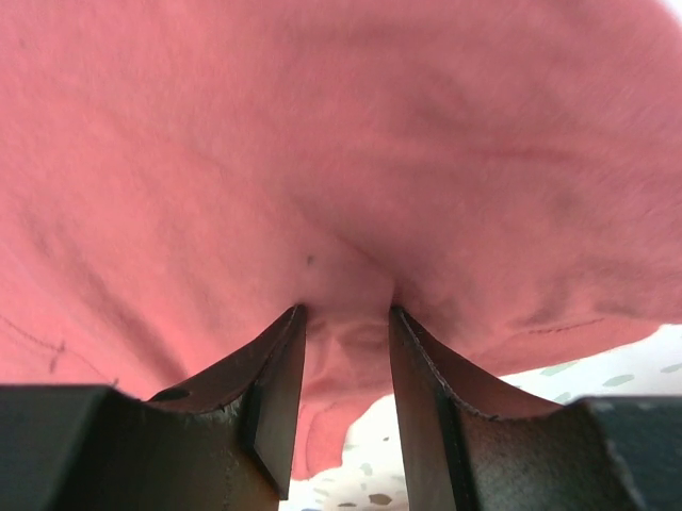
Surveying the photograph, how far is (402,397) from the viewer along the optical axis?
0.111 metres

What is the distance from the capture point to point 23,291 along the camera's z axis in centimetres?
15.3

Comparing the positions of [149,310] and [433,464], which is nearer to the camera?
[433,464]

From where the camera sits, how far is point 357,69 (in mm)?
92

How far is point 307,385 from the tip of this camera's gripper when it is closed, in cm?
4.5

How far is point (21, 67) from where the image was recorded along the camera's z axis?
97 mm

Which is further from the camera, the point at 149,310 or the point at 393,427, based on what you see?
the point at 393,427

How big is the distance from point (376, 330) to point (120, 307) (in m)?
0.093

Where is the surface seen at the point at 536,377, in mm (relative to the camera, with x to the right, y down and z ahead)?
(79, 48, 175)

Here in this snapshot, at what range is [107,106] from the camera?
103mm

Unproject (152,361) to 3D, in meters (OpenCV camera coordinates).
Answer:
(-0.079, 0.040, 0.166)

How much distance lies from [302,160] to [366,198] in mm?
20

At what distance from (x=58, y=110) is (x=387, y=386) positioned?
5.66 inches

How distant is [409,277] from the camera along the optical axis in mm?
131

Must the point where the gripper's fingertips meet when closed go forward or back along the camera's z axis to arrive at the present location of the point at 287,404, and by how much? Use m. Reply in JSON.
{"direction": "back", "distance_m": 0.045}

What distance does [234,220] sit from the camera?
0.124 meters

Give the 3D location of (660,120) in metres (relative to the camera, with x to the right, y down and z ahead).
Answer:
(0.068, -0.031, 0.090)

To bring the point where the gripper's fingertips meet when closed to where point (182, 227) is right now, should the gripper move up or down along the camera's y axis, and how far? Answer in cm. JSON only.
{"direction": "up", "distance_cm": 2.9}

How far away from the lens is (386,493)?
0.272m

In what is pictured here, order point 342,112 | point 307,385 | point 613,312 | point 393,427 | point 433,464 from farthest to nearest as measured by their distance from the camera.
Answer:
point 393,427
point 307,385
point 613,312
point 342,112
point 433,464

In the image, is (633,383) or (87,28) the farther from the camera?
(633,383)

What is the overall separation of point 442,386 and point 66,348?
0.556 ft

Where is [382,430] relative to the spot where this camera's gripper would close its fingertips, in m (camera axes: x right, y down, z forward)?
(0.018, 0.068, 0.064)

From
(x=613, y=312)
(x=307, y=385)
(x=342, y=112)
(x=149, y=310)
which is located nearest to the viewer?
(x=342, y=112)

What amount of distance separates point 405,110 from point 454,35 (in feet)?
0.062

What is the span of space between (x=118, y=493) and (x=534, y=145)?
10.3 cm

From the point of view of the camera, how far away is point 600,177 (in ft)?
0.337
